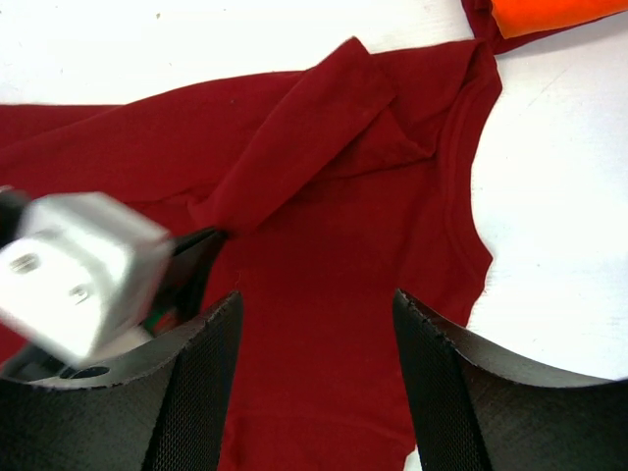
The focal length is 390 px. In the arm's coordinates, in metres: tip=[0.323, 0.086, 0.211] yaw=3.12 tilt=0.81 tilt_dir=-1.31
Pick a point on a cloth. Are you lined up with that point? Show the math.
Cloth: pixel (332, 167)
Spot straight below the gripper: (382, 240)
Offset right in the picture ≈ -0.043 m
Offset up in the picture ≈ 0.063 m
Picture right, in the arm's axes = (cos(yaw), sin(yaw)) = (cos(3.12), sin(3.12)) = (-1.000, 0.022)
Picture up, in the arm's axes = (-sin(yaw), cos(yaw)) = (-0.022, -1.000)
Move = offset right * picture right + offset up * picture up = -0.043 * (-1.000, 0.022) + 0.063 * (-0.022, -1.000) = (0.042, -0.064) m
New position = tip + move = (0.323, 0.086) + (0.042, -0.064) = (0.365, 0.022) m
Length of the move = sqrt(0.042^2 + (-0.064)^2) = 0.077 m
Lined up (within 0.02 m)? 0.077 >= 0.02, so no
